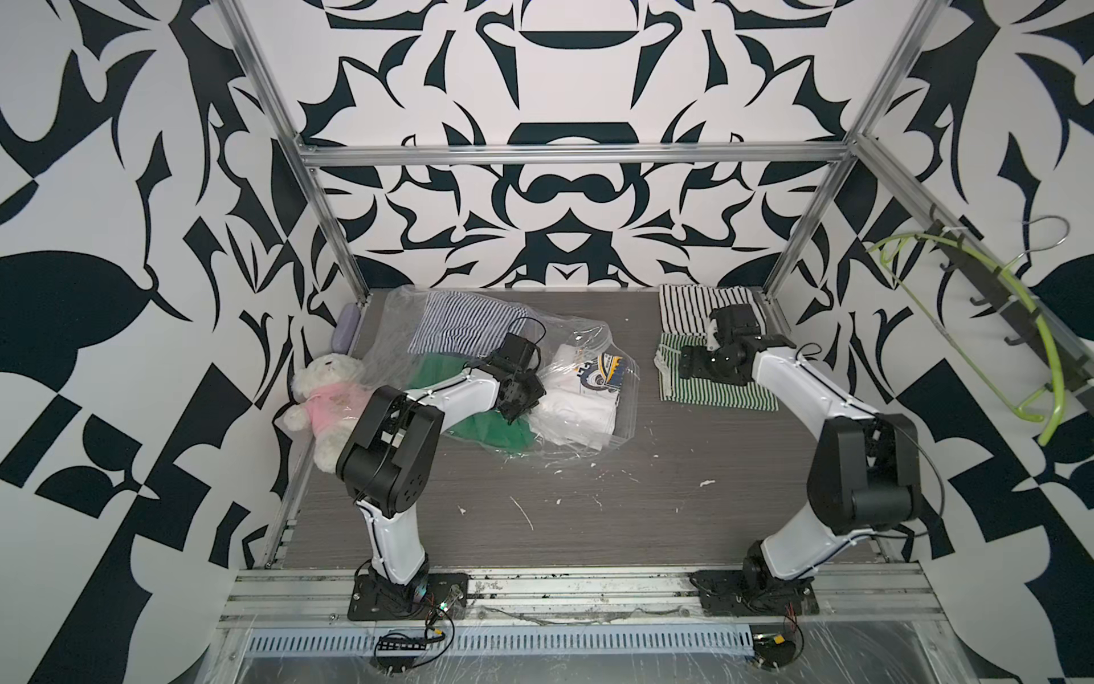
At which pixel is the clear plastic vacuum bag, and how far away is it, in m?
(591, 403), 0.977 m
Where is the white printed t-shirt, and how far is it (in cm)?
(580, 402), 98.2 cm
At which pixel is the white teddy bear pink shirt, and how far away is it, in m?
(329, 391), 0.918 m
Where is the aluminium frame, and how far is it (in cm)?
(810, 622), 72.8 cm
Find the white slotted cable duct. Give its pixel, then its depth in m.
(292, 642), 0.709 m
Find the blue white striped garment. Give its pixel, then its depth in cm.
(449, 322), 105.7 cm
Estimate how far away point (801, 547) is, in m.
0.578
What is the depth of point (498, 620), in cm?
73.1
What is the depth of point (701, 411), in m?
0.990
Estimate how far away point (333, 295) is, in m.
1.124
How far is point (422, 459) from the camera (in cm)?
49.9
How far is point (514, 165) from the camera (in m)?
0.980
